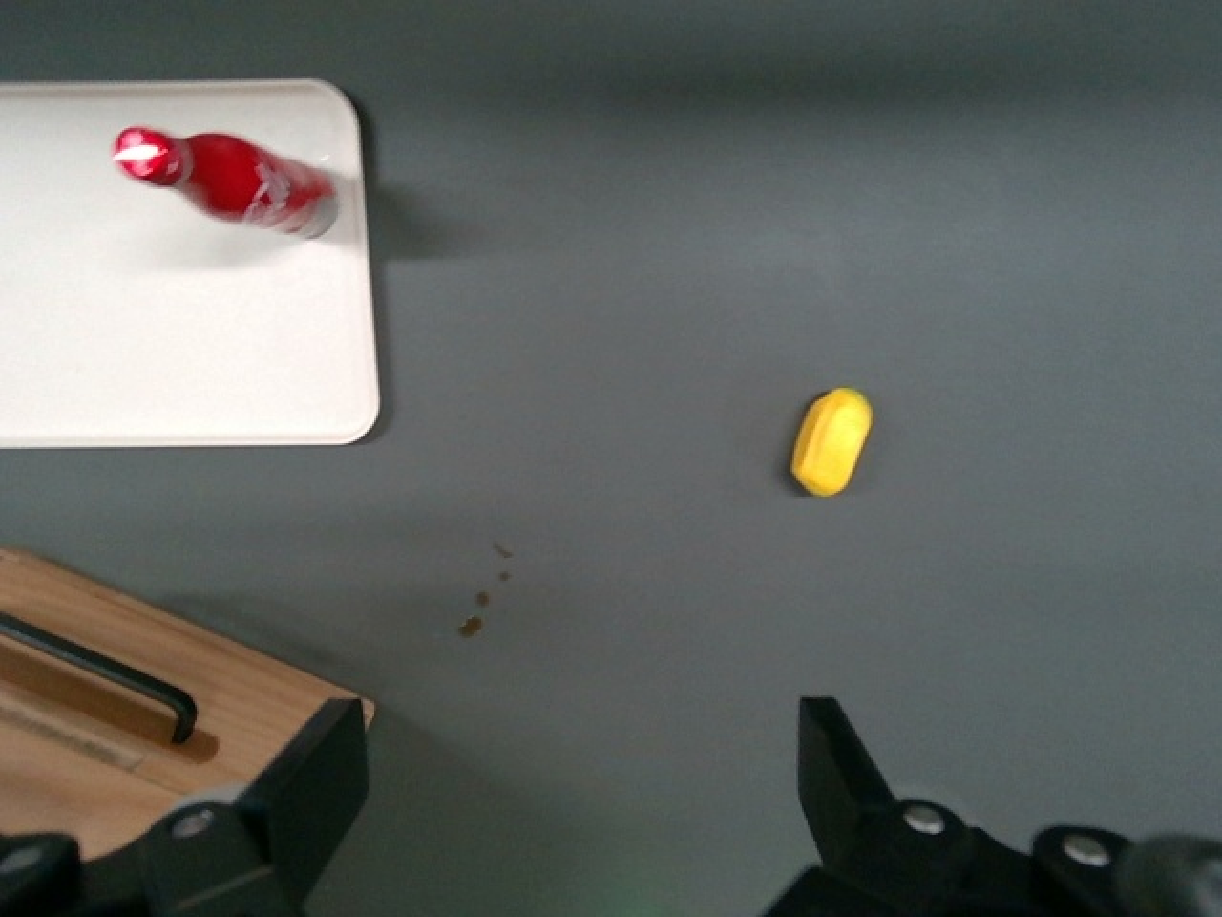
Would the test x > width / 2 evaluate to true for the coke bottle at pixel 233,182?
No.

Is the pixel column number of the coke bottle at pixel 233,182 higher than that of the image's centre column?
No.

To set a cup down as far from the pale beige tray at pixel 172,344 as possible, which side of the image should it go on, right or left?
Right.

